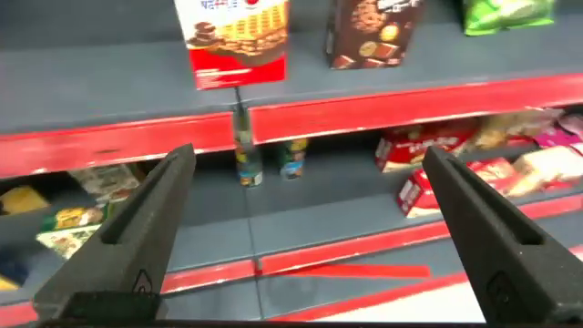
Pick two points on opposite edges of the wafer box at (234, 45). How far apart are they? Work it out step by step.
Actual span ~ 10.6 cm
Edges: (186, 45), (286, 45)
Apparent span = 286 - 186 = 100 px
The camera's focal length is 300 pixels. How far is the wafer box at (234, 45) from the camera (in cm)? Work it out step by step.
Distance from the camera = focal length * actual span / apparent span = 300 * 10.6 / 100 = 31.8 cm
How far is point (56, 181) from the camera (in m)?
0.71
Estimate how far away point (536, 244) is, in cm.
7.9
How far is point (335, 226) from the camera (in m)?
0.70
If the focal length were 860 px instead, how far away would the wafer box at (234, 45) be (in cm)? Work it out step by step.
Distance from the camera = focal length * actual span / apparent span = 860 * 10.6 / 100 = 91.2 cm
